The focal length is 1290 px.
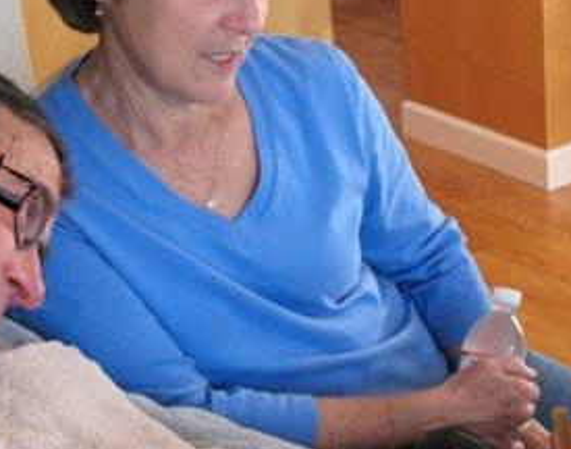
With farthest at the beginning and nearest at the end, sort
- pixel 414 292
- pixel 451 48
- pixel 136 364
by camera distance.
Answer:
pixel 451 48, pixel 414 292, pixel 136 364

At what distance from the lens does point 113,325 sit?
1.39 m

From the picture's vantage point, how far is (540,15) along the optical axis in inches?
133

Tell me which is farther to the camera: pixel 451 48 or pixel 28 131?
pixel 451 48

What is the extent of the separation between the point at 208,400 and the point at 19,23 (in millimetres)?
808

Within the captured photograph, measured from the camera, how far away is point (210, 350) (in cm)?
146

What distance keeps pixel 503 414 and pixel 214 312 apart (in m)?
0.35

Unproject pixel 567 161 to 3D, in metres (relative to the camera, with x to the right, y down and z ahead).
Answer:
(0.79, -0.18, 3.57)

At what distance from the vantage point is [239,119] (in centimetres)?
156

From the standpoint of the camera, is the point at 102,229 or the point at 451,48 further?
the point at 451,48

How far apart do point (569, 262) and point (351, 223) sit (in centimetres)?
170

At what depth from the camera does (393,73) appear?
183 inches

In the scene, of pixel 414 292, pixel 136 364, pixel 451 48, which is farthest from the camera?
pixel 451 48

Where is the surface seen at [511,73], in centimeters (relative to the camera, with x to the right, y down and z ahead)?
(63, -42, 356)

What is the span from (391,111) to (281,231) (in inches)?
112

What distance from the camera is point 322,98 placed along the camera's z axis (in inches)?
62.3

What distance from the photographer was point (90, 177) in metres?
1.44

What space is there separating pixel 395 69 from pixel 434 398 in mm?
3332

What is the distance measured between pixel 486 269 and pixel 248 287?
70.1 inches

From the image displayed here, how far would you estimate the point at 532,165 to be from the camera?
359 cm

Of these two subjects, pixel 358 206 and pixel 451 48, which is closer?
pixel 358 206

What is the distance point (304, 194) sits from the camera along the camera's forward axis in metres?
1.53

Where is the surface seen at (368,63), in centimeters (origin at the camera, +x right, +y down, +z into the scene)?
(31, -60, 480)
